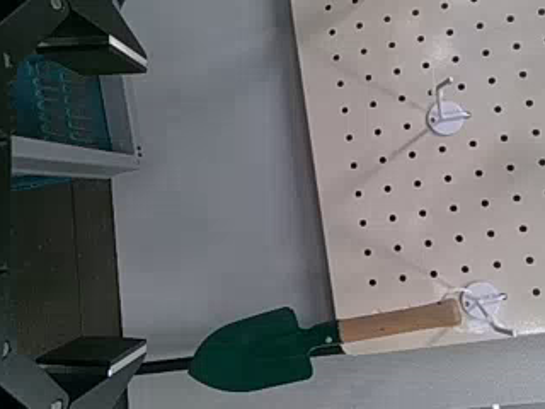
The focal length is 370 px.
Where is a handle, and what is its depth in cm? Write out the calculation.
Pixel: (440, 314)
Endpoints: (339, 330), (460, 311)
Span in pixels = sqrt((460 - 339)^2 + (330 - 311)^2) = 122 px
Physical span: about 8.8 cm
Depth = focal length * physical span / span in pixels = 370 * 8.8 / 122 = 26.7 cm
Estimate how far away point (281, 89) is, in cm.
42.1
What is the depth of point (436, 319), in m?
0.26
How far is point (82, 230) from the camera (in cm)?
42.7
